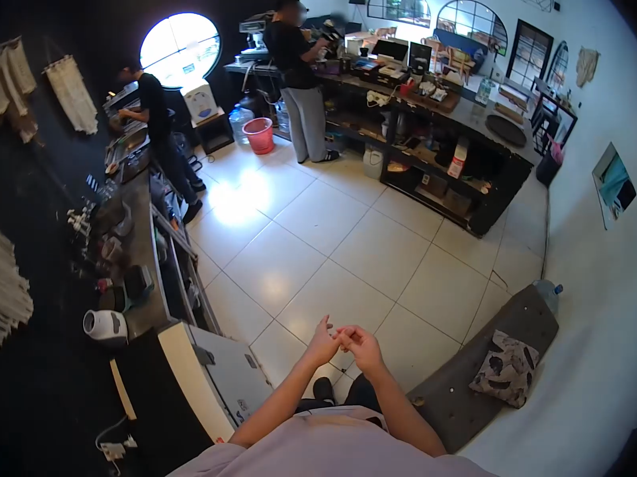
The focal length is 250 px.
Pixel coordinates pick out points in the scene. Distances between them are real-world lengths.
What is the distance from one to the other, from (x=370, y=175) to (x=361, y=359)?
179.3 cm

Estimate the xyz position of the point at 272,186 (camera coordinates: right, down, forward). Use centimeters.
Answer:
(-41.6, -47.2, 216.2)

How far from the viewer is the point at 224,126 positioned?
2.48m

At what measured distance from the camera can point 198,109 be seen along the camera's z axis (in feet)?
6.54

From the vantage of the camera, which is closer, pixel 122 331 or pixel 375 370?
pixel 375 370

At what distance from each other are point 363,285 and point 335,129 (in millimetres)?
1421

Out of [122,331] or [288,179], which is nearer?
[122,331]

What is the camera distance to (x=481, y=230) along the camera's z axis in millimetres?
1615

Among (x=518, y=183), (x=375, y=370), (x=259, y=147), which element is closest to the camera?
(x=375, y=370)

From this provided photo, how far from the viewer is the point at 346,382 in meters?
1.24

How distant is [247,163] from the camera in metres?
2.36

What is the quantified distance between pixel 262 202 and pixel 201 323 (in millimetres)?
1132

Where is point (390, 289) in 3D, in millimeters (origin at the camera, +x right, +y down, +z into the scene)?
(487, 350, 1584)

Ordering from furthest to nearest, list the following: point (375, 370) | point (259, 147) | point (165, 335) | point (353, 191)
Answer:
point (259, 147), point (353, 191), point (165, 335), point (375, 370)

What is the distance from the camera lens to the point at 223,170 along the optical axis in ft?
7.65

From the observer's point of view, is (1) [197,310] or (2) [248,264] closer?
(1) [197,310]

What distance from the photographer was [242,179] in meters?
2.22

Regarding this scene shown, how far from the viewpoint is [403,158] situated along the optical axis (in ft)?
6.22

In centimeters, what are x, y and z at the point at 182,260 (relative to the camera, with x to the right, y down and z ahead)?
(-100.5, 16.8, 161.1)

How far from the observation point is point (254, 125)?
2264 mm

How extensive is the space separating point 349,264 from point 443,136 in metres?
1.30

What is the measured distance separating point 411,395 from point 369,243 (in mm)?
1109

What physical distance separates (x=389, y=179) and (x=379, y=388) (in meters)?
1.82
